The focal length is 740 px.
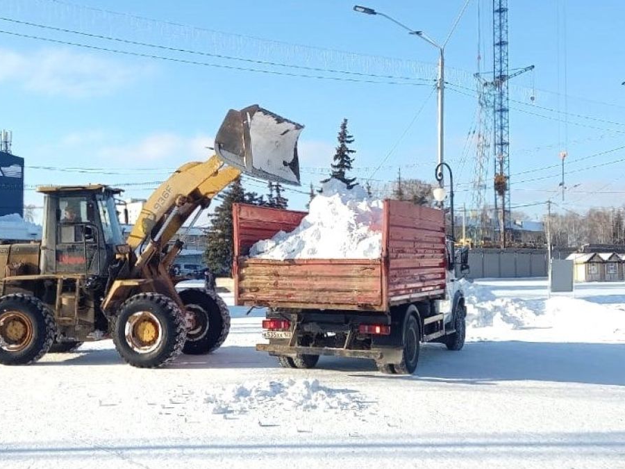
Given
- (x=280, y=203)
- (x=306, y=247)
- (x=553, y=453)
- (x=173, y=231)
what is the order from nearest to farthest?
(x=553, y=453) → (x=306, y=247) → (x=173, y=231) → (x=280, y=203)

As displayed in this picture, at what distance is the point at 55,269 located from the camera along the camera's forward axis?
41.5ft

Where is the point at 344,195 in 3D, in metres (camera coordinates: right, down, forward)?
(0.50, -0.60, 11.53)

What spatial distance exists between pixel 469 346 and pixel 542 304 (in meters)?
8.27

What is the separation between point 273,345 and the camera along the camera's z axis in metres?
11.1

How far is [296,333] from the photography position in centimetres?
1093

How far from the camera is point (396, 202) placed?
10.4m

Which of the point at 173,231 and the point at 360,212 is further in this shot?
the point at 173,231

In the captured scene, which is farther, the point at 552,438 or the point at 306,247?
the point at 306,247

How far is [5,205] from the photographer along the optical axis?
5466cm

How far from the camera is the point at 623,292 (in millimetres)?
37196

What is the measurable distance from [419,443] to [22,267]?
8710mm

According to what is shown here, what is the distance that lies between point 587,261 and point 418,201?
4601 centimetres

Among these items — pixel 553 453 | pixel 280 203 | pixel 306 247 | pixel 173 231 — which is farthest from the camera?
pixel 280 203

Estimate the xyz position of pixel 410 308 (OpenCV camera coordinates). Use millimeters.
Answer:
(1432, 1091, 10908)

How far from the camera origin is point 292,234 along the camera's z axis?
11264 millimetres

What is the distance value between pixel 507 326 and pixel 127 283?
11.1m

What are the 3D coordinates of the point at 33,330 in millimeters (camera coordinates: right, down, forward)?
(-4537, 1559, 12049)

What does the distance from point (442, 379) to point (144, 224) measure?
564 centimetres

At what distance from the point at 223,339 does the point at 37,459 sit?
6.95 metres

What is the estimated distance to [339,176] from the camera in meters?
41.5

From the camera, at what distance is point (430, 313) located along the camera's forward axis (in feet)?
41.0

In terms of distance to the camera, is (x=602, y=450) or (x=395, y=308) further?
(x=395, y=308)
